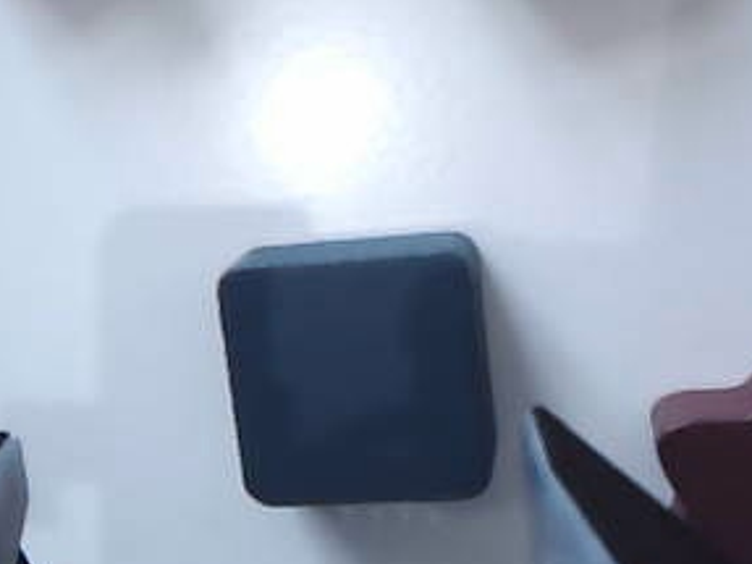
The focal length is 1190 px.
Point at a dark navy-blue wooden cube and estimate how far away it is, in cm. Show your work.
Location: (357, 344)
Endpoints: (346, 243), (368, 499)
Size in pixels = √((368 − 346)² + (499 − 243)²) = 257 px
Actual size ≈ 3.4 cm
Distance = focal length × actual size / size in pixels = 1190 × 3.4 / 257 = 15.7 cm
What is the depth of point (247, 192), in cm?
16.7
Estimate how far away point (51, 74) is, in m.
0.17
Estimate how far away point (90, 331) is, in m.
0.18
